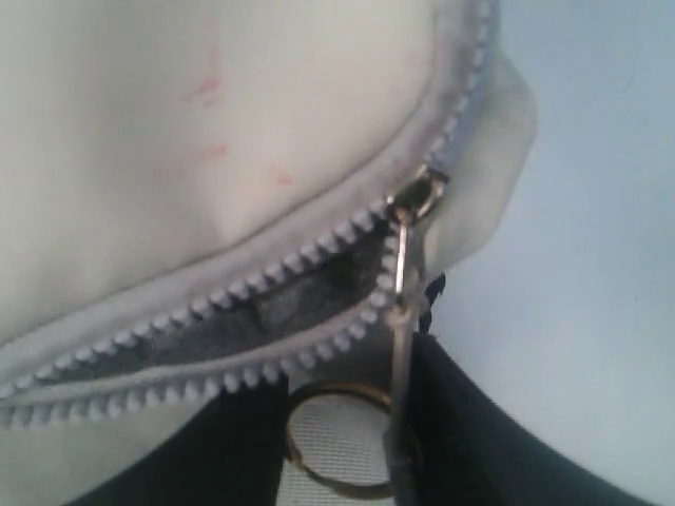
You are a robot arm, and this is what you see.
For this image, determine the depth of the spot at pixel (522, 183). 235 mm
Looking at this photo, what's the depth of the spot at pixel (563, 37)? 270 mm
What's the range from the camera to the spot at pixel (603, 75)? 277 mm
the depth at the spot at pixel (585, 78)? 270 mm
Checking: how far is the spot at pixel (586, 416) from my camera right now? 223 mm
